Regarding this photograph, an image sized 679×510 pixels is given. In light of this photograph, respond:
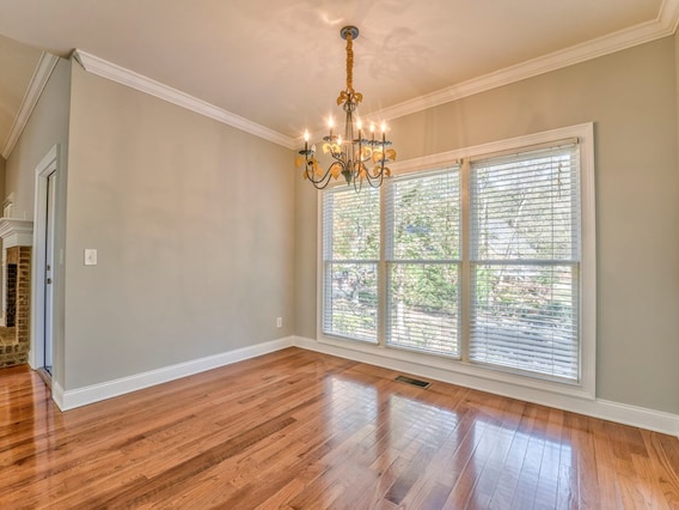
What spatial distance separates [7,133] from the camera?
484cm

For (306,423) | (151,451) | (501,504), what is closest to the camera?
(501,504)

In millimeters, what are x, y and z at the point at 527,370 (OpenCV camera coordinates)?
(1560, 960, 2843)

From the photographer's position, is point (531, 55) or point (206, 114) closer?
point (531, 55)

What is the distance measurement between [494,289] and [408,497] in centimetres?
193

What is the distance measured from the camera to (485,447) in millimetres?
2147

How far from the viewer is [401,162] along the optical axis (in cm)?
357

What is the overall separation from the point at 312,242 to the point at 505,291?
2357mm

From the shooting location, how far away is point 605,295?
2564mm

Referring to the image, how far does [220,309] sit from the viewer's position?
3.67m

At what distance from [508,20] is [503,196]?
130 centimetres

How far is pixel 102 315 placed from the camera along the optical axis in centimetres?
276

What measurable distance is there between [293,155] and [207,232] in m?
1.74

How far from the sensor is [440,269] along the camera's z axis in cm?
335

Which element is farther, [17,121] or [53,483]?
[17,121]

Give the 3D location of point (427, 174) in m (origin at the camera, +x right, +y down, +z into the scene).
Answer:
(0.89, -0.82, 3.44)

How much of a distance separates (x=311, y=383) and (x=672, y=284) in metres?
2.84

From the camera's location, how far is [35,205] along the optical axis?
351cm

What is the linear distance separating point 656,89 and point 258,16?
2.81m

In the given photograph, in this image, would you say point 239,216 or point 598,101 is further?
point 239,216

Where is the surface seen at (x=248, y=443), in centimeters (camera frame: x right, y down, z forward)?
(-59, 121, 213)

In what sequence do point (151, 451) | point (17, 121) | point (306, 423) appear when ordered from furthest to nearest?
point (17, 121)
point (306, 423)
point (151, 451)

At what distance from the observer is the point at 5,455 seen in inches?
75.6
